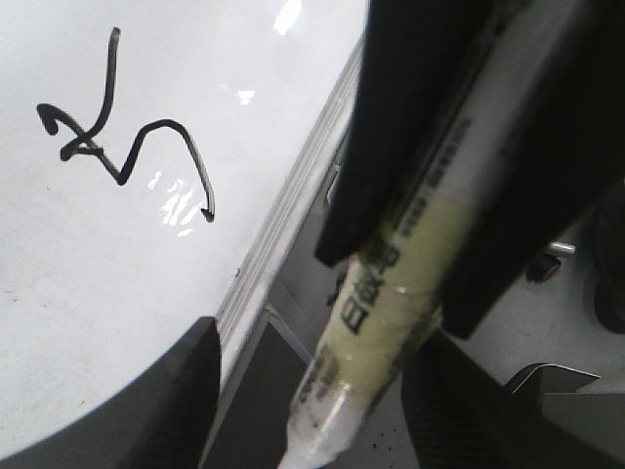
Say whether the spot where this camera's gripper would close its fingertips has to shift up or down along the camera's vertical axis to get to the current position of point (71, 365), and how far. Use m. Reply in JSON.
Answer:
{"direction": "down", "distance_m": 0.029}

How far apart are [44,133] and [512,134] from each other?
0.204 meters

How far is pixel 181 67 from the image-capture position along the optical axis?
250 mm

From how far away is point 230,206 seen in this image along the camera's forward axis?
0.820ft

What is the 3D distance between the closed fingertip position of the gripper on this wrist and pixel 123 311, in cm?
12.9

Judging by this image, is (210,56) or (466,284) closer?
(466,284)

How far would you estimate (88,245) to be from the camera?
21.2 centimetres

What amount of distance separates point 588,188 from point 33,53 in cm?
22.9

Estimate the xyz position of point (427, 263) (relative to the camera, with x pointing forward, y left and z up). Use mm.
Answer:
(79, -19, -8)

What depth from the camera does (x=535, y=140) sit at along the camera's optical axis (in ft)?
0.226

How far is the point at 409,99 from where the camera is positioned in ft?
0.230

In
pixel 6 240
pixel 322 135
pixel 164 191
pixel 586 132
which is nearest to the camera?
pixel 586 132

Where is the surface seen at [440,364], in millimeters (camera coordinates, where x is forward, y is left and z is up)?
(90, -24, -28)

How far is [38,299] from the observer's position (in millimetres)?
199

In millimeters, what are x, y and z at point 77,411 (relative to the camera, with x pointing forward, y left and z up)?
(199, 96, -81)

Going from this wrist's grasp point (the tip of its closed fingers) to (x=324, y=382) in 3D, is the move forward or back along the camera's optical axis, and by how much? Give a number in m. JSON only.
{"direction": "back", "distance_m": 0.020}

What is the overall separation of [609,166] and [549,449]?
3.8 centimetres

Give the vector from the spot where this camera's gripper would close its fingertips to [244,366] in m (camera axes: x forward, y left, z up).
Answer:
(0.126, 0.034, -0.043)

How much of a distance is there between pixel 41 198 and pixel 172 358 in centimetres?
15.0

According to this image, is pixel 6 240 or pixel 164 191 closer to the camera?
pixel 6 240

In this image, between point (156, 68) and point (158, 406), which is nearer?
point (158, 406)

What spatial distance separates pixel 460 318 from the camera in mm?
81

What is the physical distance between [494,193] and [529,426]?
3.4 cm

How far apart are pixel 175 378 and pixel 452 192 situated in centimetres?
5.5

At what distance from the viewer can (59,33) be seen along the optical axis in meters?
0.222

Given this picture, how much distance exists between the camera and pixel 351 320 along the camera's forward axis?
0.090 metres

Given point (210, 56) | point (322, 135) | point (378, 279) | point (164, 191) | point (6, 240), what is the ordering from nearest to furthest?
point (378, 279) < point (6, 240) < point (164, 191) < point (210, 56) < point (322, 135)
